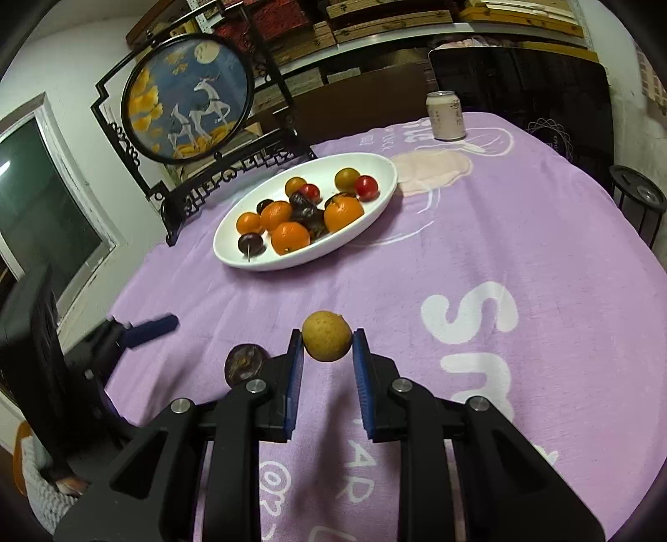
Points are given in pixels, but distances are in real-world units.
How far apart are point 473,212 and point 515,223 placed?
0.155 feet

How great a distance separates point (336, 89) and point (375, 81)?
0.184 metres

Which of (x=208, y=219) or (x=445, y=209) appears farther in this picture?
(x=208, y=219)

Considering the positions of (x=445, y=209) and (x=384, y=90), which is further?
(x=384, y=90)

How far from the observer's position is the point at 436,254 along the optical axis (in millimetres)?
212

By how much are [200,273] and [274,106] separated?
3.554 ft

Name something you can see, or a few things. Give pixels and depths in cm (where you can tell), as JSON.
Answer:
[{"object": "worktop", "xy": [542, 259], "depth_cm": 15.8}, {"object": "small yellow-brown fruit", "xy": [325, 342], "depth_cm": 11.2}, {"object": "plate", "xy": [388, 184]}]

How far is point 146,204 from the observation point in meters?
1.197

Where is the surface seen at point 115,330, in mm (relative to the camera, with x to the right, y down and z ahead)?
(-178, 48, 152)

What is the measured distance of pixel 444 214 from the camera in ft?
0.803

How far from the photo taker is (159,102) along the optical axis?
14.33 inches

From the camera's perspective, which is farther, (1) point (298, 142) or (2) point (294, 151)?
(2) point (294, 151)

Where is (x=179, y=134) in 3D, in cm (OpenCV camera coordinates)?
(-32.9, -30.0, 43.0)

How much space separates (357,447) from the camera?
126 mm

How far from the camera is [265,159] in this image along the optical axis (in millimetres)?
535

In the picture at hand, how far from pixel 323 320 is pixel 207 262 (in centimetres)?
30.8

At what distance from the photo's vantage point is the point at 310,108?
102.8cm

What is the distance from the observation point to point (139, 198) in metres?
1.146
